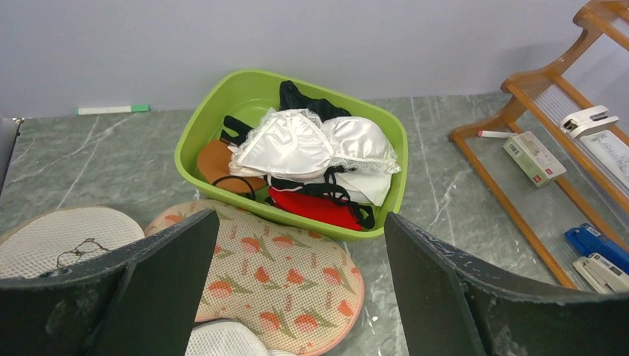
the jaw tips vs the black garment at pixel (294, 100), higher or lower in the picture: lower
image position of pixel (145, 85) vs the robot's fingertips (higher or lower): higher
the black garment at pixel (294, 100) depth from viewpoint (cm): 56.0
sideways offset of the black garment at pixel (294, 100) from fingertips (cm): 3.2 left
